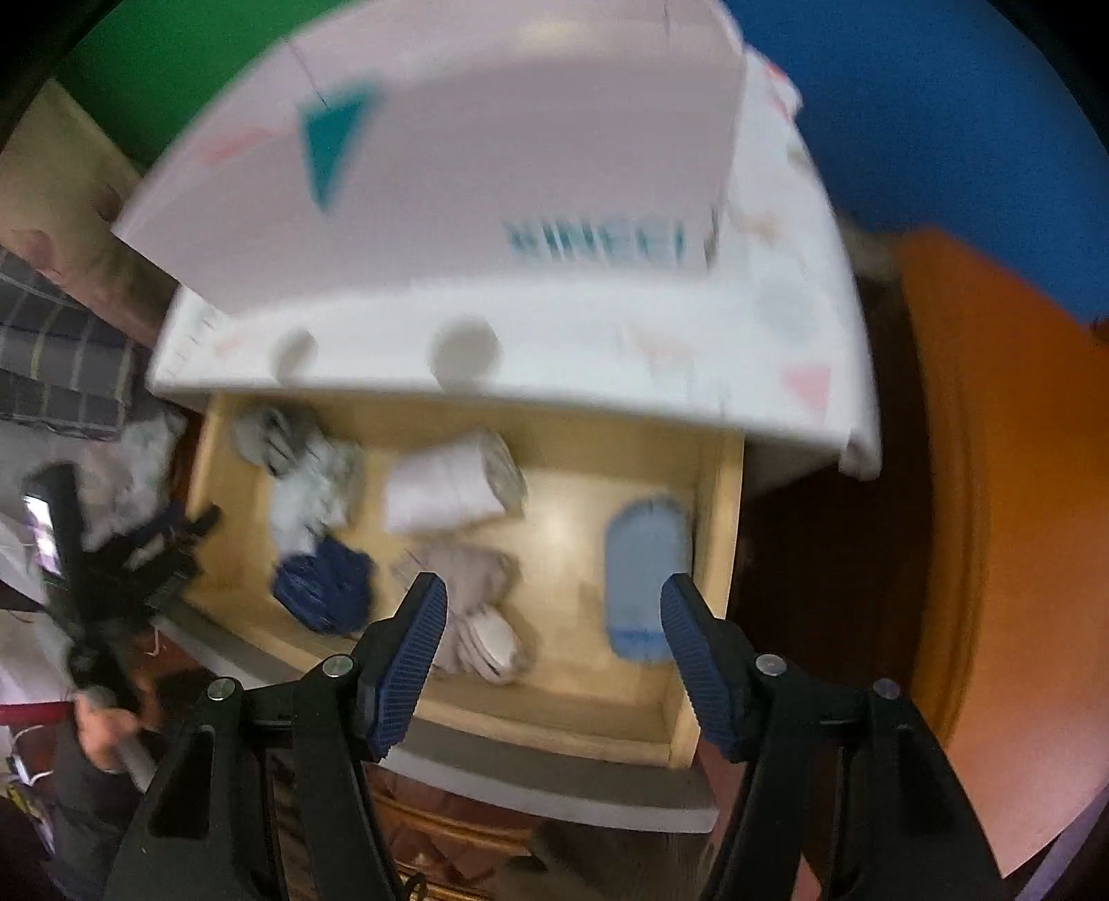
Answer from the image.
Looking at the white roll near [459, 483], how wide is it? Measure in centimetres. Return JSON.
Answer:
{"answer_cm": 5.7}
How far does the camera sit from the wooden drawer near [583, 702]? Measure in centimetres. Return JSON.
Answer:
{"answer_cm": 25.7}
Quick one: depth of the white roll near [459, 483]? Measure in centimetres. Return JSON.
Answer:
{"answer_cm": 26.8}
